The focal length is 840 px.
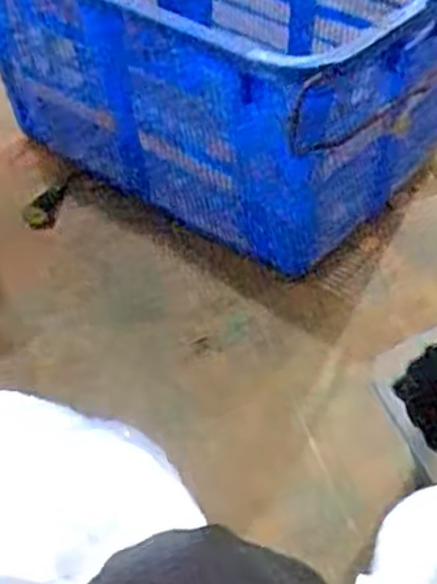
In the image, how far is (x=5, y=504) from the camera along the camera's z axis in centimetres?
76.4

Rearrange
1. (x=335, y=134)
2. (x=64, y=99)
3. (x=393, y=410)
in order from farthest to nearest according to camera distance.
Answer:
(x=64, y=99)
(x=335, y=134)
(x=393, y=410)

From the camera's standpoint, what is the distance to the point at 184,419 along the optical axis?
3.390 ft

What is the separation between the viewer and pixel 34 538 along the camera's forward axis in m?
0.755

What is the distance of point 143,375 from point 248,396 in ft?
0.440

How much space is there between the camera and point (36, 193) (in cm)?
124.0

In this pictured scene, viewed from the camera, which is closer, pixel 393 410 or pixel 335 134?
pixel 393 410

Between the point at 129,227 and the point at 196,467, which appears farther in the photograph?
the point at 129,227

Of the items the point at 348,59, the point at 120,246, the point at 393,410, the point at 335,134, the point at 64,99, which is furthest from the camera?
the point at 64,99

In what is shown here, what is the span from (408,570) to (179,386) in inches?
18.11

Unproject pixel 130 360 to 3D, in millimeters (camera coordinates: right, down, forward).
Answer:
(-109, 86, 1066)

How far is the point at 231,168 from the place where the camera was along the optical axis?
3.698 feet

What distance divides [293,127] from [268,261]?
24.0 centimetres

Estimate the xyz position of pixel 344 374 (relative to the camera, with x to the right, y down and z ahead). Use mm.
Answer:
(160, 105, 1060)

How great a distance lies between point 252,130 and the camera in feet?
3.523

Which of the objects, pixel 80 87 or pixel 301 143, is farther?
pixel 80 87

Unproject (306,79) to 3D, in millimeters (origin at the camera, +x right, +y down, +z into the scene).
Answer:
(99, -238, 945)

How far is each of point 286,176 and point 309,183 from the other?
0.031m

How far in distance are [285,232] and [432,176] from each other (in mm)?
269

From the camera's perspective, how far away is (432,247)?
1.177 metres

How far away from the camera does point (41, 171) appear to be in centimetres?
130.4

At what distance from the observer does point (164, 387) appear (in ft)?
3.476

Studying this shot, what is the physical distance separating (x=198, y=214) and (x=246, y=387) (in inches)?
10.60
